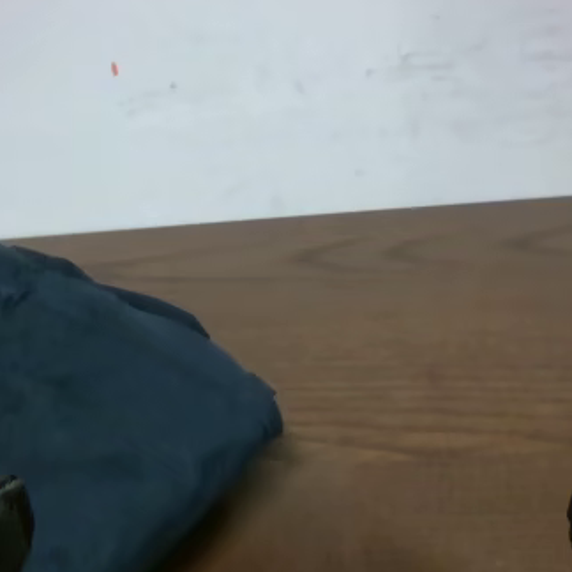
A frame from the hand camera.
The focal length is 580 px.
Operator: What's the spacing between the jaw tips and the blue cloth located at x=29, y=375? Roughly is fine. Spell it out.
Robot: nine inches
